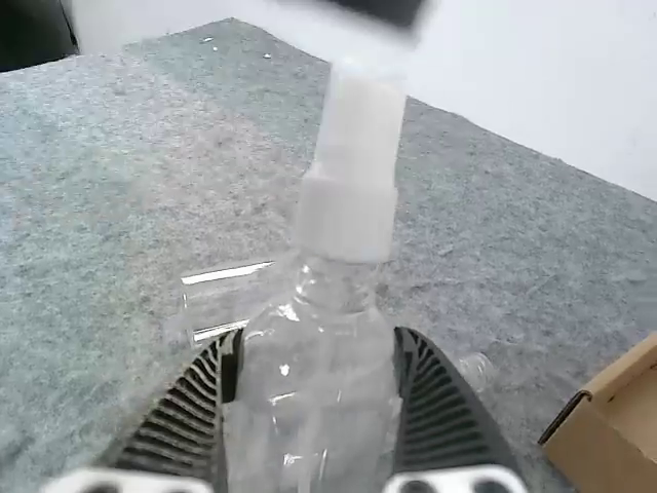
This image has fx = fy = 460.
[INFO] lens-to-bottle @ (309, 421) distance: 0.12 meters.
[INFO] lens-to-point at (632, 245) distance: 0.41 meters.
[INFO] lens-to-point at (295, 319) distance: 0.12 meters.
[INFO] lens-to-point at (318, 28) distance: 0.64 meters.
